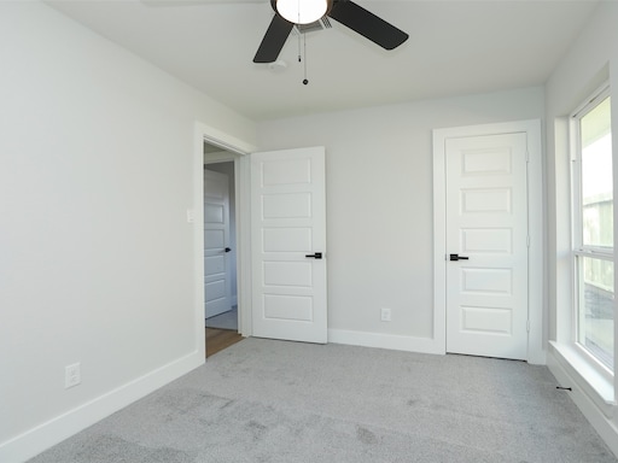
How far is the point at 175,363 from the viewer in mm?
2664

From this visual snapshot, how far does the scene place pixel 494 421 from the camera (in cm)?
197

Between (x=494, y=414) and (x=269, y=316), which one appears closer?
(x=494, y=414)

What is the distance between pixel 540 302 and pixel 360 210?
5.91 ft

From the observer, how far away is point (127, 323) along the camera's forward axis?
2.28 metres

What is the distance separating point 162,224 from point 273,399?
1535mm

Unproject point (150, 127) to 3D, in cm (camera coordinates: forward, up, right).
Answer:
(248, 78, -118)

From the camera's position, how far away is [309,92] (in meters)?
2.98

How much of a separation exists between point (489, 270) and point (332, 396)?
182cm

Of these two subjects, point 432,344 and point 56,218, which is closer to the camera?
point 56,218

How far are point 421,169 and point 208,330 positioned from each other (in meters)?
3.08

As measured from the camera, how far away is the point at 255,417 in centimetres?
206

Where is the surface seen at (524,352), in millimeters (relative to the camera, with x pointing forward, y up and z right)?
(2895, -1075, 1912)

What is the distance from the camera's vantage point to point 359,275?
11.3 feet

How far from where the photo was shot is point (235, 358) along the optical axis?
10.1ft

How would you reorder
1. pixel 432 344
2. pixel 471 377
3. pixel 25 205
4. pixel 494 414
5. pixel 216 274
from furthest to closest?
pixel 216 274 > pixel 432 344 > pixel 471 377 > pixel 494 414 > pixel 25 205

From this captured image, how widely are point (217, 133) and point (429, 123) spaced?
80.1 inches

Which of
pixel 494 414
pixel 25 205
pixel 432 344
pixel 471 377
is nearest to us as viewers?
pixel 25 205

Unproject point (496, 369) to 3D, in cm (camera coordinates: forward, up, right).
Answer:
(273, -115, 157)

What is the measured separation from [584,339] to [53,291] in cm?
354

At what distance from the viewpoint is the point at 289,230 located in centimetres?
357

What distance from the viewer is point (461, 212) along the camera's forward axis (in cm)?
306
